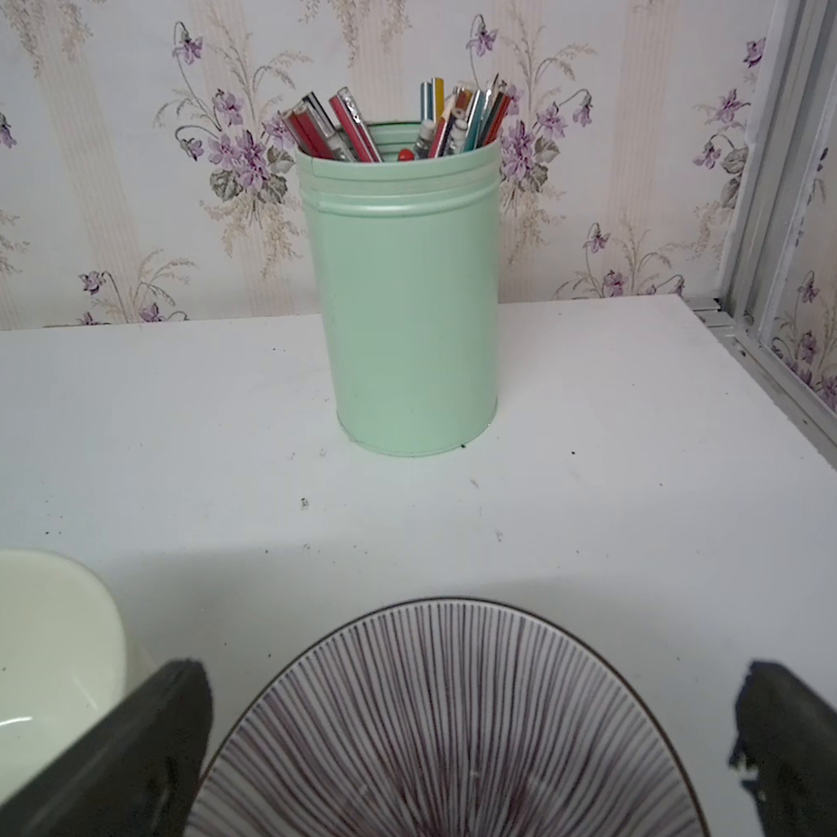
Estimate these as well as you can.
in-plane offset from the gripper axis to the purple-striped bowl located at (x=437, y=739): 8 mm left, then 76 mm down
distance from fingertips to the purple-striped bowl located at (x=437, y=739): 86 mm
